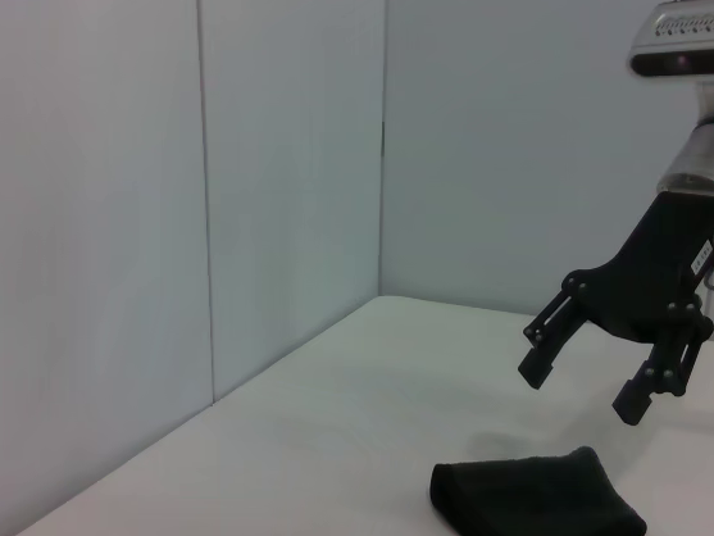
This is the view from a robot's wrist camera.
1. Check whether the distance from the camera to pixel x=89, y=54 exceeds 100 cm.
Nope
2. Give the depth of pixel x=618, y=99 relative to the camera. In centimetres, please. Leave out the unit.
86
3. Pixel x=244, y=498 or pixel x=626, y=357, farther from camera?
pixel x=626, y=357
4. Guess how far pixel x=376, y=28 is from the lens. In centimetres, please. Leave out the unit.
91
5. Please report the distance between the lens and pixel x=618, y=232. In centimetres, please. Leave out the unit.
90
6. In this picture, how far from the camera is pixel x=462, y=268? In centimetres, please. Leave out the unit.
98
